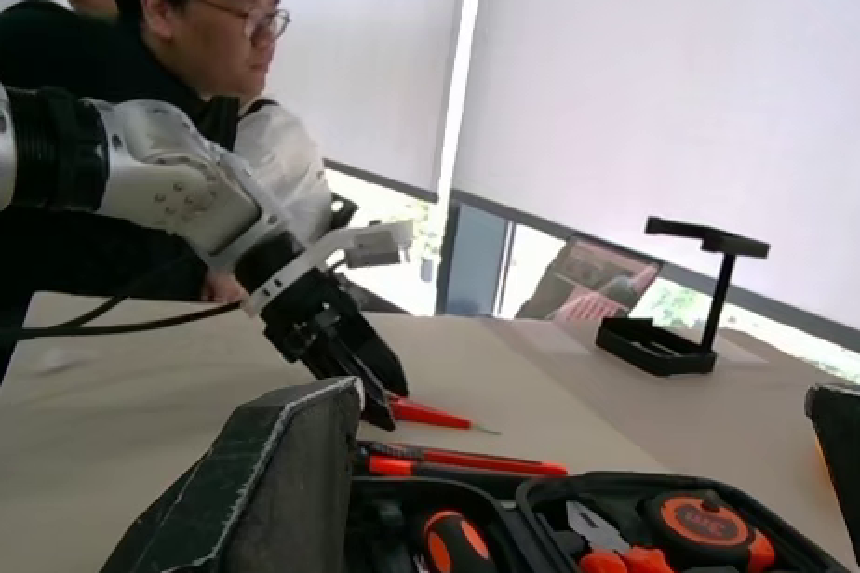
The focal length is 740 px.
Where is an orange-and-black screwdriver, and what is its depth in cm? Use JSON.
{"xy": [458, 551], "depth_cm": 31.1}
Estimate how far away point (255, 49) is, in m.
0.910
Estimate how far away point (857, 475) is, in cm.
9.1
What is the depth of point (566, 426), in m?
0.539
